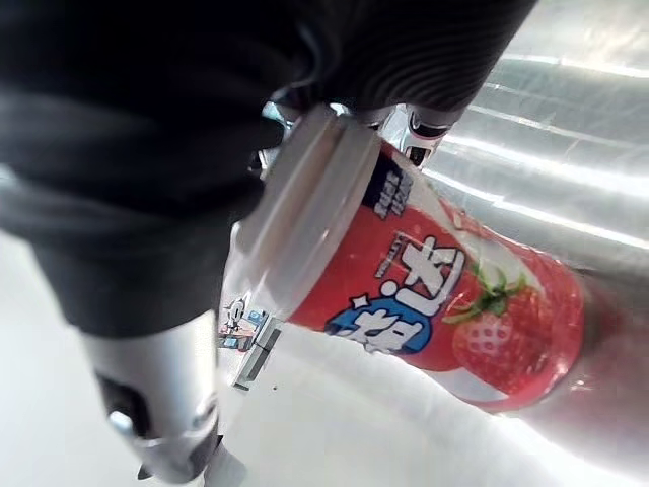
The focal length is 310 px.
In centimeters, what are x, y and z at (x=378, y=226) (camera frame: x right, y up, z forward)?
(1.8, 0.8, 8.6)

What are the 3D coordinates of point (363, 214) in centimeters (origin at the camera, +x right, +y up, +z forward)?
(1.3, 1.1, 8.5)

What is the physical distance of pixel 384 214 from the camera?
8.6cm

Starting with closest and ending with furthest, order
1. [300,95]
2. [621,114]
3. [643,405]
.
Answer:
[300,95]
[643,405]
[621,114]

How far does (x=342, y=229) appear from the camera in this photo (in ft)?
0.272

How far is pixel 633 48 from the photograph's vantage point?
6.77 inches

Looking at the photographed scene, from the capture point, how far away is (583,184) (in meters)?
0.206

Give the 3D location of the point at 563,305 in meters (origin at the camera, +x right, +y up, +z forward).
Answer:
(0.094, -0.019, 0.117)

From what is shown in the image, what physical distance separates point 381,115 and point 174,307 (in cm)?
8.5

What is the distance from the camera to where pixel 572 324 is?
117 millimetres

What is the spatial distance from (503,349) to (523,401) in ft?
0.094

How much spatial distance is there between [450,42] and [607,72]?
199mm

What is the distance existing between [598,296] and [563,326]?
0.036 metres

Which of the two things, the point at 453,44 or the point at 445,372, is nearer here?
the point at 453,44

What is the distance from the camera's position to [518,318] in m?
0.106

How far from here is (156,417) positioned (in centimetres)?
6.8

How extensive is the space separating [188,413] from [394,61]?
9.7 centimetres

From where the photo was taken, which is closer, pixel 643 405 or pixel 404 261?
pixel 404 261

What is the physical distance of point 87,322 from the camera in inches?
2.33

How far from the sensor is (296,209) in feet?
0.275

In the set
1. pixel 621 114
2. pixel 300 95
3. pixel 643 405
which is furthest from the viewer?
pixel 621 114

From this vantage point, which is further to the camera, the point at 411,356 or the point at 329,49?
the point at 411,356

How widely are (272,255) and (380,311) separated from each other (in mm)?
37
